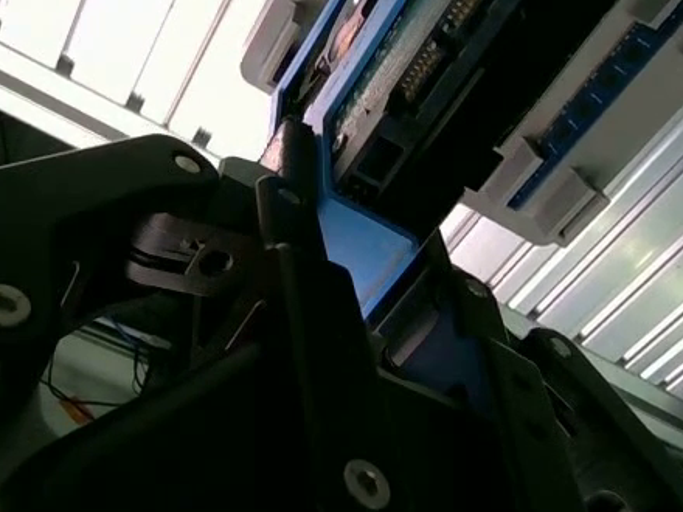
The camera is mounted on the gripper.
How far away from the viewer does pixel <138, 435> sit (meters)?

0.067 m

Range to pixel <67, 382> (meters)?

1.383 m

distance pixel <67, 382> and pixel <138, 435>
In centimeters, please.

147.4 cm

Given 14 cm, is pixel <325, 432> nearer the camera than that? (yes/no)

Yes

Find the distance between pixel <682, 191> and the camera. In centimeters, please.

35.8 cm

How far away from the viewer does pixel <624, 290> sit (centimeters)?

39.7 cm

